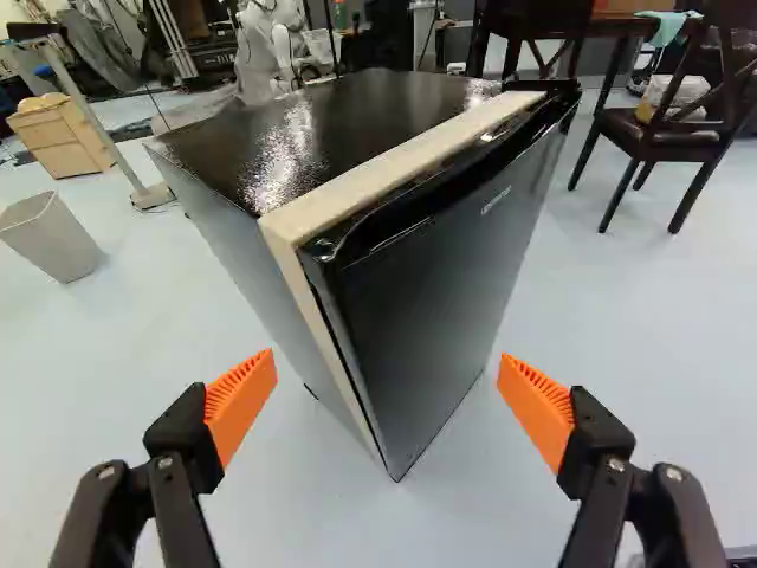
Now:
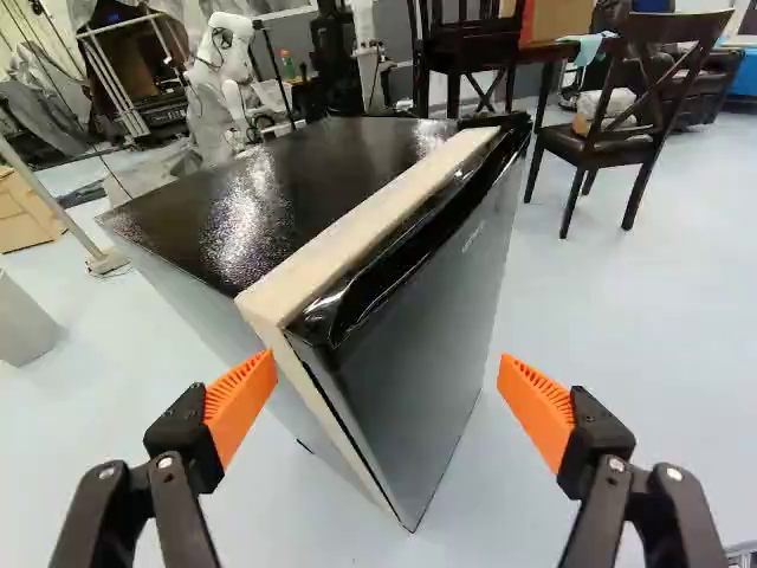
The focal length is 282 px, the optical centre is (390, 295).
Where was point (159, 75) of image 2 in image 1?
[212, 15]
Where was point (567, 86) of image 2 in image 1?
[639, 69]
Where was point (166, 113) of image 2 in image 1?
[215, 56]
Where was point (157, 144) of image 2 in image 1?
[205, 88]
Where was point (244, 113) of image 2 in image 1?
[291, 61]
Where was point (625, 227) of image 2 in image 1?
[671, 230]
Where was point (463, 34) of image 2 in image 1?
out of view
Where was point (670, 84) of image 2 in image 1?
[752, 81]
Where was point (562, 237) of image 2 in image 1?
[600, 231]
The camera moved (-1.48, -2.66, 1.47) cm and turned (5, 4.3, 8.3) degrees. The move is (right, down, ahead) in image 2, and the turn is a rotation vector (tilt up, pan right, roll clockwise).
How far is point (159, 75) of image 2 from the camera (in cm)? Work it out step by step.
Match in image 1: (212, 15)
Lens distortion: too large to triangulate
Depth ≈ 389.6 cm
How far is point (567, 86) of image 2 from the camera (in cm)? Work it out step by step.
Match in image 1: (639, 69)
Lens distortion: too large to triangulate
Depth ≈ 357.7 cm
